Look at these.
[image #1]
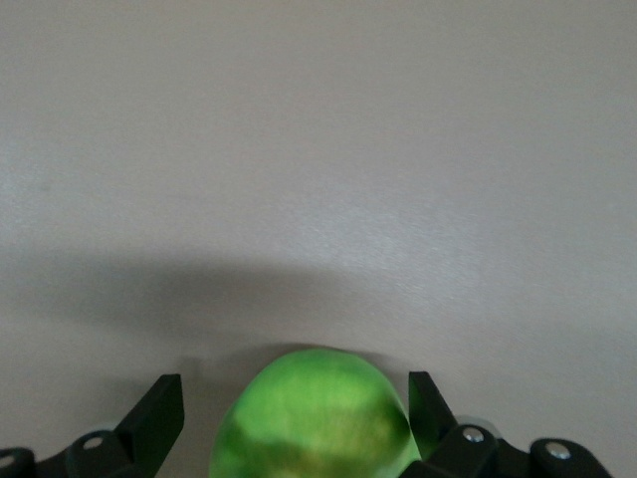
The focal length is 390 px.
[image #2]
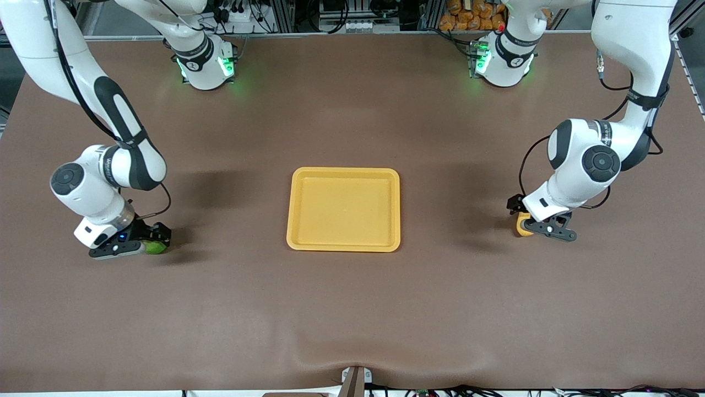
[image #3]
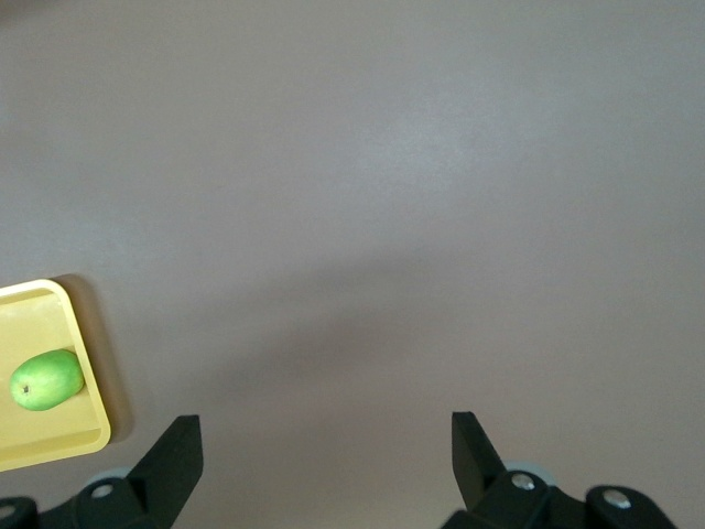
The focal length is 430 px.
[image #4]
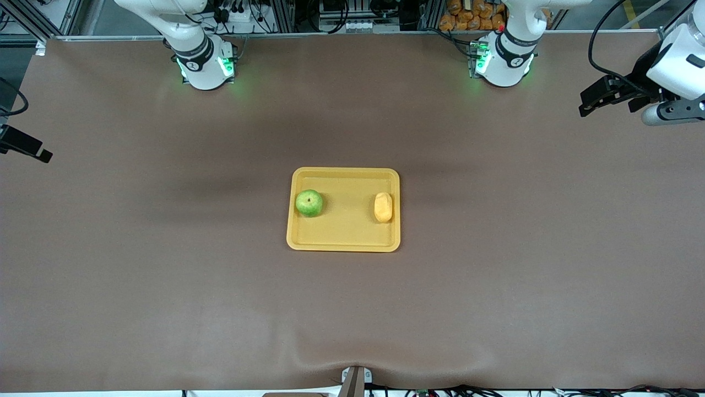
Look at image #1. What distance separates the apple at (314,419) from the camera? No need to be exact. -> 14 centimetres
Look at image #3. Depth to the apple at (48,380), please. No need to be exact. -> 57 centimetres
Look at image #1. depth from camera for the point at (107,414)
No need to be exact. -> 18 centimetres
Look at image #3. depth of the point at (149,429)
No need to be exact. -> 64 centimetres
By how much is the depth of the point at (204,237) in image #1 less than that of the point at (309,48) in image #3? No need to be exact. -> 36 centimetres
